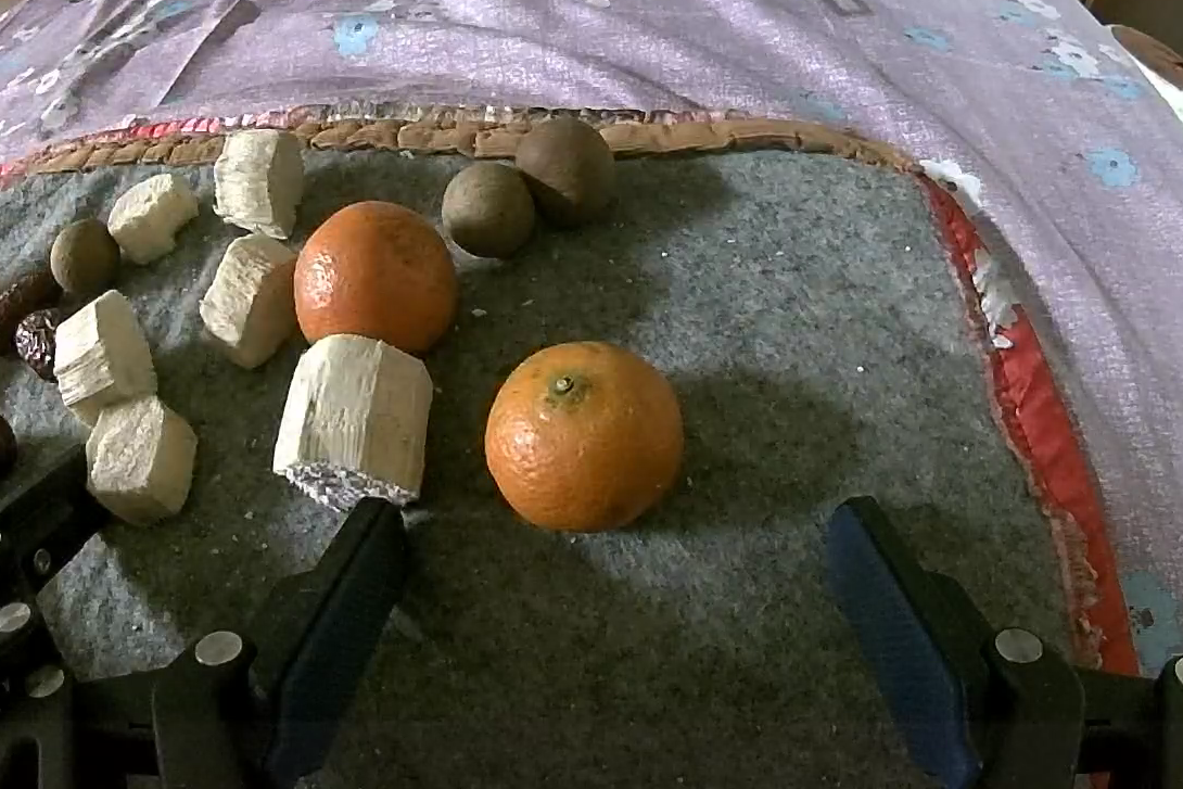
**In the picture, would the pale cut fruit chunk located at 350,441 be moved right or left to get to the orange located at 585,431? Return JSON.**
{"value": "right"}

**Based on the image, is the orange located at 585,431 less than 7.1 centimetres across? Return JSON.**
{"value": true}

